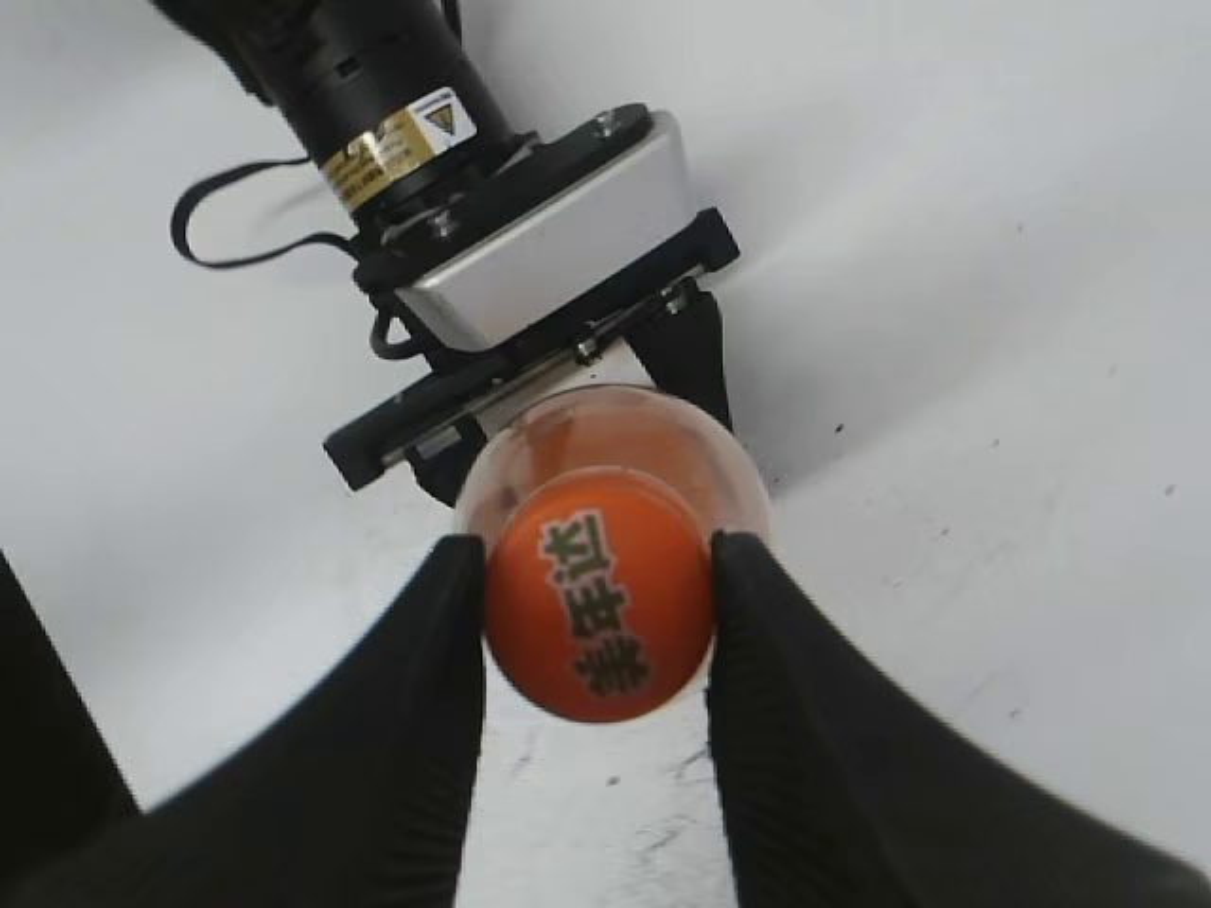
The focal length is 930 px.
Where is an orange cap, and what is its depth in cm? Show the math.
Pixel: (598, 568)
Edge pixels: (599, 470), (599, 721)
Size in pixels = 721 - 470 = 251 px
Physical size ≈ 2.9 cm
Distance from the camera = focal length × physical size / size in pixels = 930 × 2.9 / 251 = 10.7 cm
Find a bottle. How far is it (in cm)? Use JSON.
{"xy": [598, 500], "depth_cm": 10.9}
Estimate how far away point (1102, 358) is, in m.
0.338
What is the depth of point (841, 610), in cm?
34.4
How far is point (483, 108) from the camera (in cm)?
26.6
